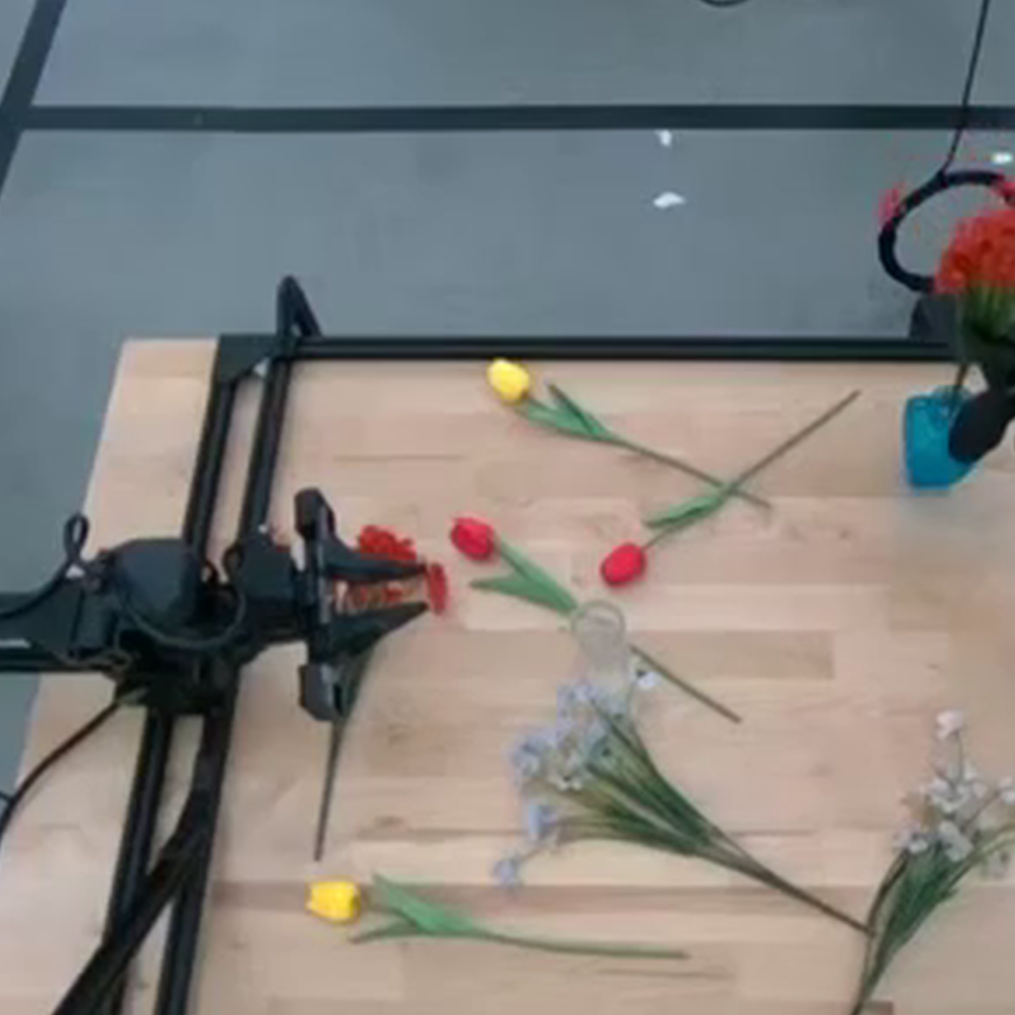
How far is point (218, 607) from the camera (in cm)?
85.4
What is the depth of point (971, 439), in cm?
87.3
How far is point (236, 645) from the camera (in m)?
0.86
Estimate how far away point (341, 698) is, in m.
0.88
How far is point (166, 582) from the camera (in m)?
0.78
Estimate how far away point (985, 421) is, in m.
0.86
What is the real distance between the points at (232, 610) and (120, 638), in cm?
8.0
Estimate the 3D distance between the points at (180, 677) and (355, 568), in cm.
18.3
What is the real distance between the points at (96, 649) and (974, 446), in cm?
69.5
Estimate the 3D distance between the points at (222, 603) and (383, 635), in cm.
12.3
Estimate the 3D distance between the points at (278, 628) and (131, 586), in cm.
10.8
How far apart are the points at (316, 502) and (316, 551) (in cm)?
4.1
